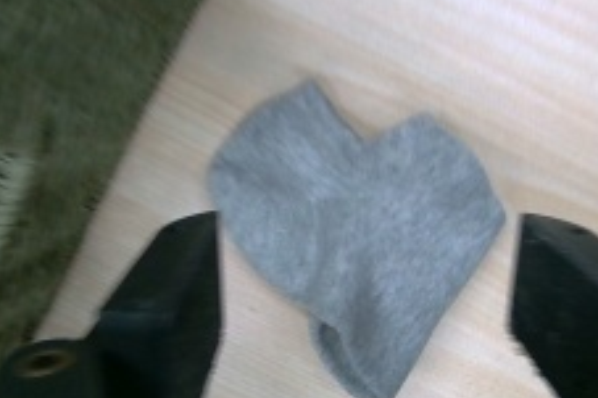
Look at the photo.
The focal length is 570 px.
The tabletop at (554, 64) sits 0.20 m from the camera.
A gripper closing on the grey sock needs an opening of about 0.09 m.
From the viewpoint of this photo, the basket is 0.14 m away.
